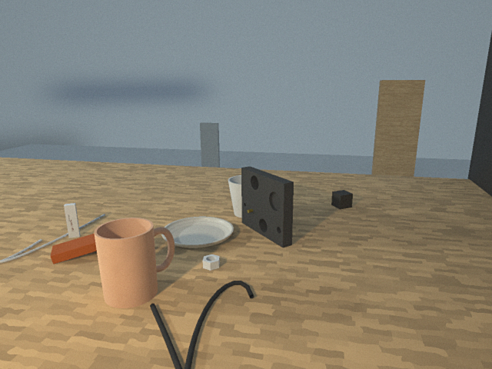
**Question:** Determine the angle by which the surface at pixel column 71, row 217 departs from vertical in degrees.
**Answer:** 1 deg.

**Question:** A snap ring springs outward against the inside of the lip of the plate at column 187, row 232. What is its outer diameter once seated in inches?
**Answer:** 5.1 in.

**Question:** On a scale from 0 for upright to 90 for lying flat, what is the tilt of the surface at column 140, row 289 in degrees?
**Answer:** 1 deg.

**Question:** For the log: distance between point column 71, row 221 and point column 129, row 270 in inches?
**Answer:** 11.5 in.

